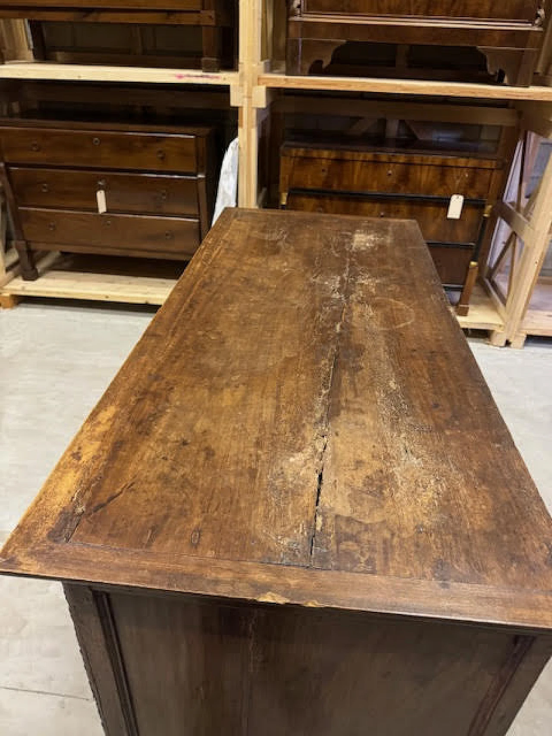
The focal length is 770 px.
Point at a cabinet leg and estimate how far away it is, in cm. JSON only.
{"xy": [467, 290], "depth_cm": 406.1}
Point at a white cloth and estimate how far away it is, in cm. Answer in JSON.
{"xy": [227, 181], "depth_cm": 387.4}
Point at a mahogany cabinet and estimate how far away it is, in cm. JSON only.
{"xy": [399, 194], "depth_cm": 386.0}
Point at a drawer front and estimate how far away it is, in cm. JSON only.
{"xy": [385, 177], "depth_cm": 383.9}
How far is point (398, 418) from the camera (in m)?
2.170
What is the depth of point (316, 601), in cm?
183.2
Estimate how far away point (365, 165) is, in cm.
382.0
